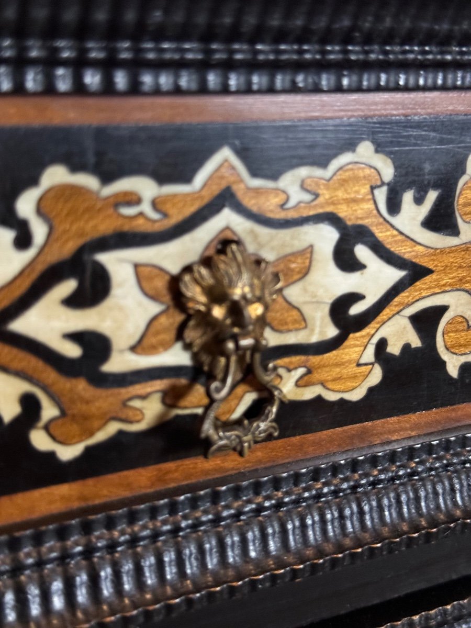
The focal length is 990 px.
What's the distance from my viewpoint to the spot at pixel (x=458, y=247) in centimetres? Format: JSON
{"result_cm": 33.3}
Would the floral brass ornament seen at (x=232, y=337) be more than 62 cm from the camera in this shot? Format: JSON
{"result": false}
I'd like to know the distance between the spot at pixel (x=123, y=279) and the floral brass ornament seen at (x=232, y=337). (Unit: centimetres) Format: JSON
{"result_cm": 3.6}
